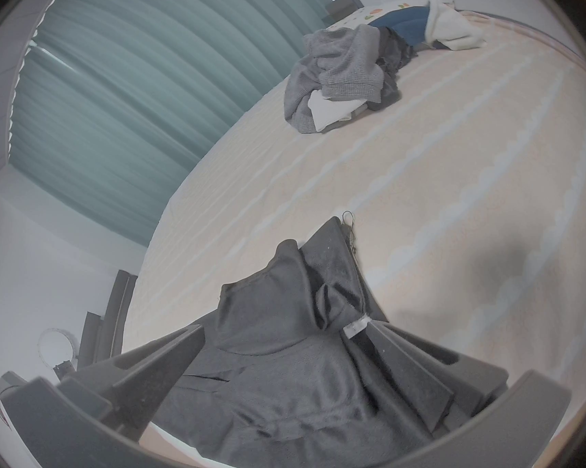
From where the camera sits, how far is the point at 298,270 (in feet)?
0.571

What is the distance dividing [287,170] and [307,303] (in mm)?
230

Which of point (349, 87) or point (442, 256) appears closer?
point (442, 256)

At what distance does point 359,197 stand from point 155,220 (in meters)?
2.393

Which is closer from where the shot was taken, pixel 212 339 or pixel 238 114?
pixel 212 339

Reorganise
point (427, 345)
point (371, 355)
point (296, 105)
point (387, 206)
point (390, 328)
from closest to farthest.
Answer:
point (427, 345)
point (390, 328)
point (371, 355)
point (387, 206)
point (296, 105)

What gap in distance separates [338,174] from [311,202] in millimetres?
51

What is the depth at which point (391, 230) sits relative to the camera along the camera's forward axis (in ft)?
0.492

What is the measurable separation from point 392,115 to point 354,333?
27.9cm

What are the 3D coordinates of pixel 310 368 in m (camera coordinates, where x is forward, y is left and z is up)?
(0.119, -0.015, -0.106)

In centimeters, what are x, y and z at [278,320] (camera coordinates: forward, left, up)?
(16.4, 1.3, -8.6)

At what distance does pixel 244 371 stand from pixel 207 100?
164.9 centimetres

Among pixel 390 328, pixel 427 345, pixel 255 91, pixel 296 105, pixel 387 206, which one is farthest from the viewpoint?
pixel 255 91

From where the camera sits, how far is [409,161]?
16.6cm

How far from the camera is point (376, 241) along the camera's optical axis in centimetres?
15.5

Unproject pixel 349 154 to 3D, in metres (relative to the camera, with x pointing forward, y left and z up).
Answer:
(0.228, -0.078, 0.109)

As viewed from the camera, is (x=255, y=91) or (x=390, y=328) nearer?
(x=390, y=328)

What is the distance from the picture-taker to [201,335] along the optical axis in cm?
8.2

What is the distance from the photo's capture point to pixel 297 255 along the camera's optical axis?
7.15 inches

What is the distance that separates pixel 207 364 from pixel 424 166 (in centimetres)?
36.0

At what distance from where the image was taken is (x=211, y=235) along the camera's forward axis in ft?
1.236

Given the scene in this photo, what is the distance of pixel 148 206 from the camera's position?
165.0 cm

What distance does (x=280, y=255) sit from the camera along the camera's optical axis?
0.200m
